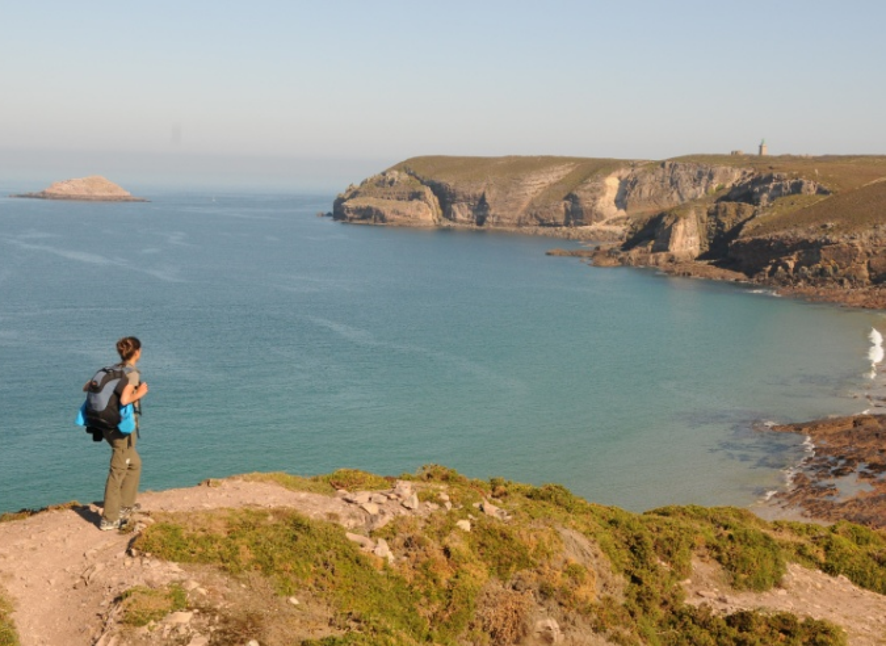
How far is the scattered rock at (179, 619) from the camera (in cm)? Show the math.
Endpoints: (165, 618), (192, 617)
Actual span ≈ 34.3 cm
Apparent span = √((192 - 165)² + (618 - 617)²) = 27 px
Focal length ≈ 810 px
Distance = focal length × actual span / apparent span = 810 × 34.3 / 27 = 1029.0 cm
